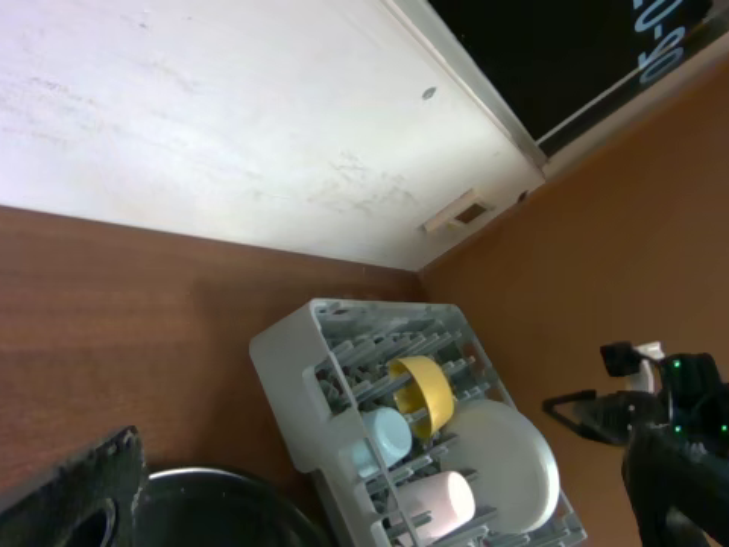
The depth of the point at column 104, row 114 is 431 mm.
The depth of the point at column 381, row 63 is 519 mm.
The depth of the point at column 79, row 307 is 467 mm.
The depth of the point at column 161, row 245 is 596 mm.
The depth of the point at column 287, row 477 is 536 mm.
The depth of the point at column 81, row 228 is 519 mm.
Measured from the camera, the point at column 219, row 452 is 491 mm away.
